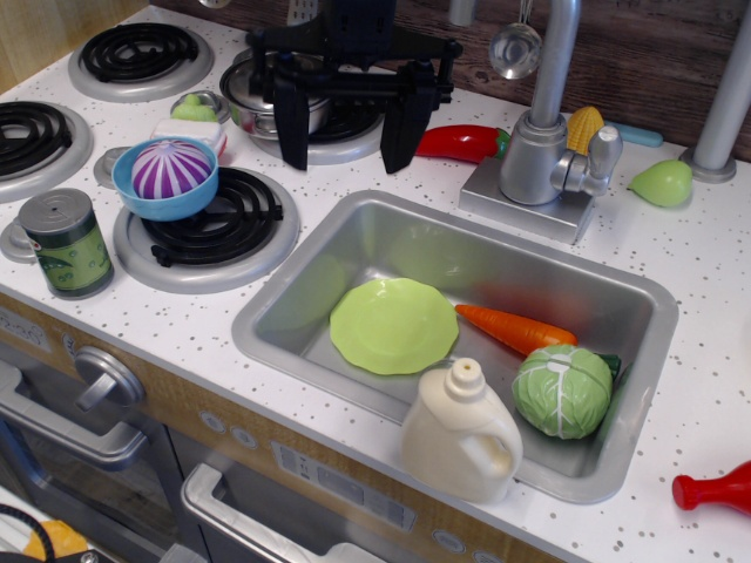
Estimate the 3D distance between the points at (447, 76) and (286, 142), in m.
0.086
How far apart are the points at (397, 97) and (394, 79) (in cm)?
0.9
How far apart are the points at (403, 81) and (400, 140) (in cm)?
2.9
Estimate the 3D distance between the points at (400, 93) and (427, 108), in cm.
1.6
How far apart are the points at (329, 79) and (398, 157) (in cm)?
5.5
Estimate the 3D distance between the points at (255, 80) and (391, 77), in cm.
6.7
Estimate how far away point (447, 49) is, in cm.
34.3
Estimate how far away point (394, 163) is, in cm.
37.5
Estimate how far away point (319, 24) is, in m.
0.345
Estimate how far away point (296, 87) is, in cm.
33.3
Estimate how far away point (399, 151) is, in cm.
36.9
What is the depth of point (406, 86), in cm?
34.9
